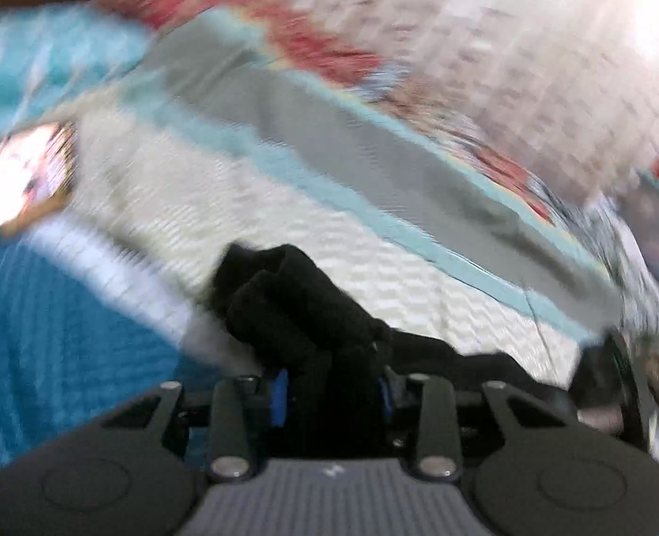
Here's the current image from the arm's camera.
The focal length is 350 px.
Is it the surface at (x=269, y=133) or the surface at (x=49, y=322) that's farther from the camera? Use a full sentence. Of the surface at (x=269, y=133) and the surface at (x=49, y=322), the one with the larger depth is the surface at (x=269, y=133).
Which is farther away in this picture, the surface at (x=376, y=86) or the surface at (x=264, y=50)? Use a full sentence. Comparing how far the surface at (x=376, y=86) and the surface at (x=264, y=50) are from the camera, the farther is the surface at (x=376, y=86).
From where this photo was taken, how far away is the surface at (x=70, y=129)? Use a full sentence. In this image, the depth of the surface at (x=70, y=129) is roughly 25.9 cm.
Does the surface at (x=176, y=343) or the surface at (x=117, y=21) sit farther from the camera? Use a full sentence. Seen from the camera, of the surface at (x=176, y=343) and the surface at (x=117, y=21) the further one is the surface at (x=117, y=21).
